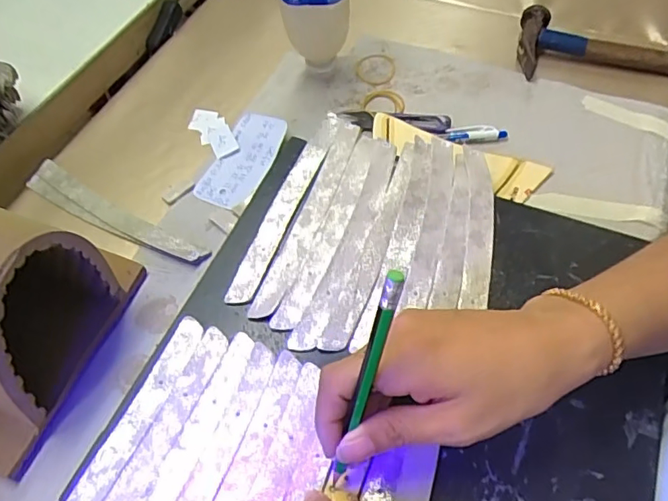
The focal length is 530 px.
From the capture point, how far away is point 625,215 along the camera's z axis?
1.448 ft

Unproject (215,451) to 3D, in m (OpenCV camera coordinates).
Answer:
(-0.068, 0.116, 0.303)

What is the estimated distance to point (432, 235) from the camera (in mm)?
378

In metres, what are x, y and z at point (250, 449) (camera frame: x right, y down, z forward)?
(-0.048, 0.115, 0.304)

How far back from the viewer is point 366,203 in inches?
15.62

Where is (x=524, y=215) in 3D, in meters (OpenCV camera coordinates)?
(0.142, -0.026, 0.392)

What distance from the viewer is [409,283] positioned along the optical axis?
0.356 m

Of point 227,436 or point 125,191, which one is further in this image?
point 125,191

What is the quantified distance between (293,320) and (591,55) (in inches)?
16.83

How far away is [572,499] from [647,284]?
0.125 meters

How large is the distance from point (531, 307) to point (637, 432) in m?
0.110

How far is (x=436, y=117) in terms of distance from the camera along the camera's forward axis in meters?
0.500

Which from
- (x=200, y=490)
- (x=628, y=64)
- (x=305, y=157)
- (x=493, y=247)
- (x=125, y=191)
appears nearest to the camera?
(x=200, y=490)

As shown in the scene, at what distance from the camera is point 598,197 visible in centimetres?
45.3

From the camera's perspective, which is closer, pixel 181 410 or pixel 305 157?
pixel 181 410

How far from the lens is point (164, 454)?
0.999 ft

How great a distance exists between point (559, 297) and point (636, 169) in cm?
25.3

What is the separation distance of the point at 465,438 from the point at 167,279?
0.887ft

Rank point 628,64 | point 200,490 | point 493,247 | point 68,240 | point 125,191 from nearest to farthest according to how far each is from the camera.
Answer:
point 200,490 < point 68,240 < point 493,247 < point 125,191 < point 628,64

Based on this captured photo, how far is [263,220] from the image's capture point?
388 millimetres

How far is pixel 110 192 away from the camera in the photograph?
465 mm

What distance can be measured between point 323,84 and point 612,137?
0.923ft

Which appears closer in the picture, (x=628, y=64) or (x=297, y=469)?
(x=297, y=469)
